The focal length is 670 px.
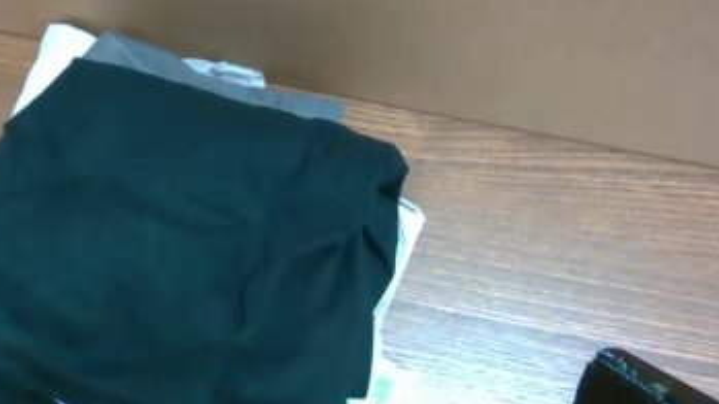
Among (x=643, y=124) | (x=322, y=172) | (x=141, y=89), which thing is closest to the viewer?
(x=322, y=172)

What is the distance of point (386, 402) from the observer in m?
0.48

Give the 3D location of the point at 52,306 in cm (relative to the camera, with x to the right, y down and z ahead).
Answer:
(-15.8, 5.4, 33.2)

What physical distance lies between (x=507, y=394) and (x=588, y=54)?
24.0 cm

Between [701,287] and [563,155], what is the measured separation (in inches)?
5.48

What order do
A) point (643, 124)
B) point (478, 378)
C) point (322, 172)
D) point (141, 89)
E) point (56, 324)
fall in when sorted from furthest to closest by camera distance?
point (643, 124) > point (478, 378) > point (141, 89) > point (322, 172) > point (56, 324)

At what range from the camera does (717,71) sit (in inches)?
18.27

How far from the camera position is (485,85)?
0.52m

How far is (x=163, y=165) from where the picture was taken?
375 mm

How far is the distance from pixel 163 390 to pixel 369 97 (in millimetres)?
317

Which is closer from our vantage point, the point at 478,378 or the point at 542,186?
the point at 478,378

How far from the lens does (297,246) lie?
36.0cm

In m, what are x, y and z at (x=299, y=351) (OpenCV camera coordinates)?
(-0.031, 0.073, 0.339)

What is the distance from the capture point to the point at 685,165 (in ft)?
1.96

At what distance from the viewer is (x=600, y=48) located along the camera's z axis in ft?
1.50

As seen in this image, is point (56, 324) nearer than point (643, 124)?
Yes

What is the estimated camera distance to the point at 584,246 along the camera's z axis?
555 mm

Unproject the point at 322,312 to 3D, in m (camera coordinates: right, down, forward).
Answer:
(-0.020, 0.055, 0.347)

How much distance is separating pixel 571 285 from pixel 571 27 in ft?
0.66

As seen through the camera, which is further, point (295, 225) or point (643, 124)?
point (643, 124)

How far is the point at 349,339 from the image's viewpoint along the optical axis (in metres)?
0.35

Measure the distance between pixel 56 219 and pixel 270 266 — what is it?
0.394ft

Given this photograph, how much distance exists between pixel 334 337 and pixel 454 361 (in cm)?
18.0
